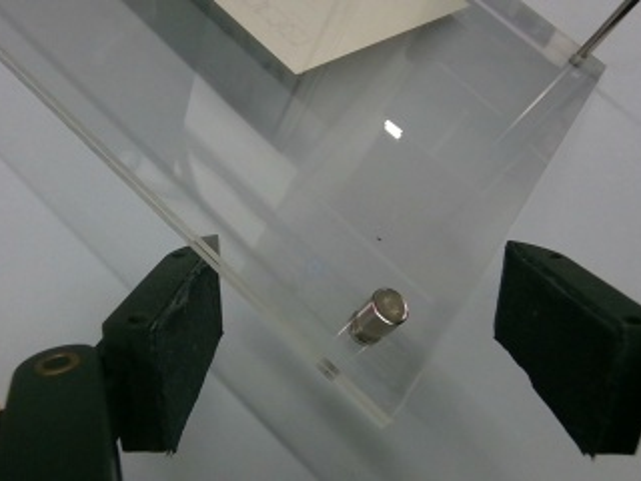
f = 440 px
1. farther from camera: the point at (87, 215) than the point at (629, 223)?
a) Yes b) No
b
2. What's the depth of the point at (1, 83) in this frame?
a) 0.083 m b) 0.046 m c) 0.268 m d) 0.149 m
d
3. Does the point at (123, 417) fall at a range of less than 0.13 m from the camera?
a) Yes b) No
a
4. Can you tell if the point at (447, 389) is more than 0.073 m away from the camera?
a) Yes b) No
a
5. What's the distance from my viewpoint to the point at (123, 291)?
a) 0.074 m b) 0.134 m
b
